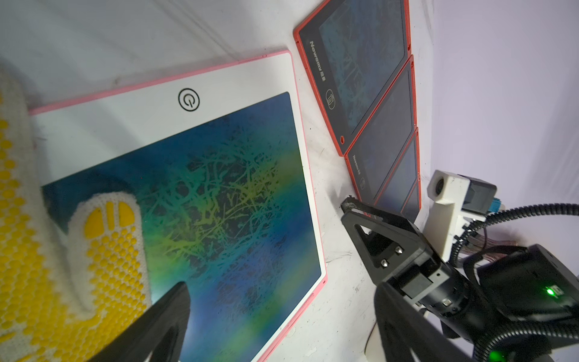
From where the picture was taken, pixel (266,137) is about 6.8 in away.
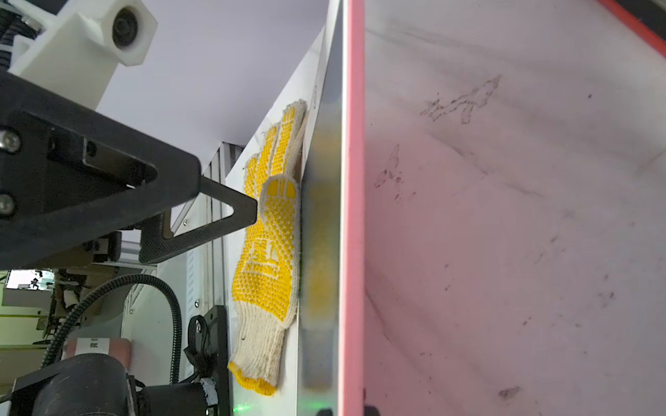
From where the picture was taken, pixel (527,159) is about 5.8 in away.
